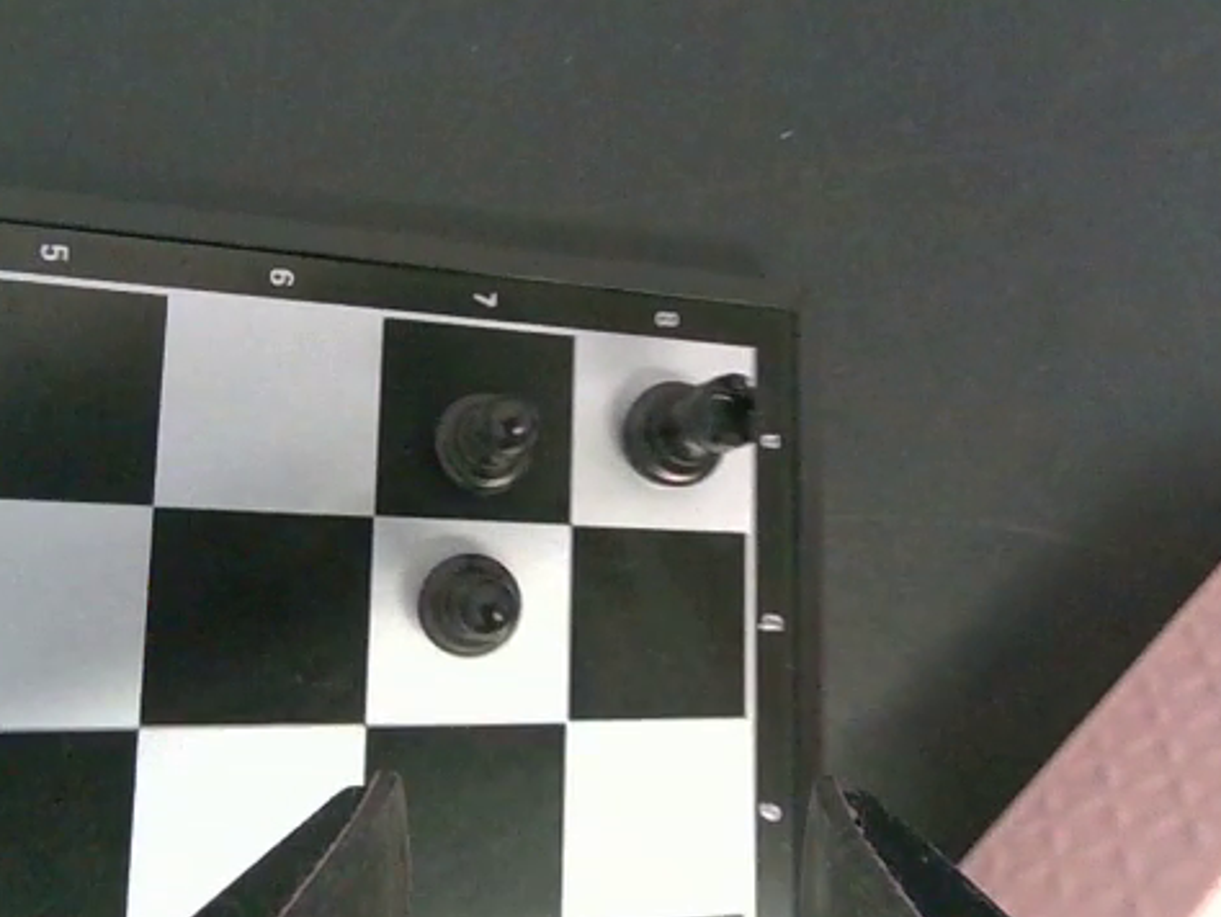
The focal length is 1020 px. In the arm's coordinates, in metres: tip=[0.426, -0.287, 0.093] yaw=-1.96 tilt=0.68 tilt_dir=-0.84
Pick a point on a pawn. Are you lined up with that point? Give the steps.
Pawn: pixel (683, 428)
Going straight down, the gripper lands at: (478, 769)
Error right in the image ≈ 0.029 m
Error up in the image ≈ 0.052 m
Image right, in the arm's axes = (cos(yaw), sin(yaw)) = (cos(-1.96), sin(-1.96)) = (-0.379, -0.925)
Image up, in the arm's axes = (-sin(yaw), cos(yaw)) = (0.925, -0.379)
Move = error right × image right + error up × image up = 0.029 × (-0.379, -0.925) + 0.052 × (0.925, -0.379) = (0.037, -0.047) m
Goal = tip + move = (0.426, -0.287) + (0.037, -0.047) = (0.463, -0.334) m
Distance to move = √(0.037² + (-0.047)²) = 0.060 m
Lined up (within 0.02 m)? 0.060 ≥ 0.02, so no
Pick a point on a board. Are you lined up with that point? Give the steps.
Board: pixel (117, 506)
Going straight down, the gripper lands at: (478, 769)
Error right in the image ≈ -0.053 m
Error up in the image ≈ 0.038 m
Image right, in the arm's axes = (cos(yaw), sin(yaw)) = (cos(-1.96), sin(-1.96)) = (-0.379, -0.925)
Image up, in the arm's axes = (-sin(yaw), cos(yaw)) = (0.925, -0.379)
Move = error right × image right + error up × image up = -0.053 × (-0.379, -0.925) + 0.038 × (0.925, -0.379) = (0.055, 0.035) m
Goal = tip + move = (0.426, -0.287) + (0.055, 0.035) = (0.481, -0.252) m
Distance to move = √(0.055² + 0.035²) = 0.065 m
Lined up (within 0.02 m)? 0.065 ≥ 0.02, so no
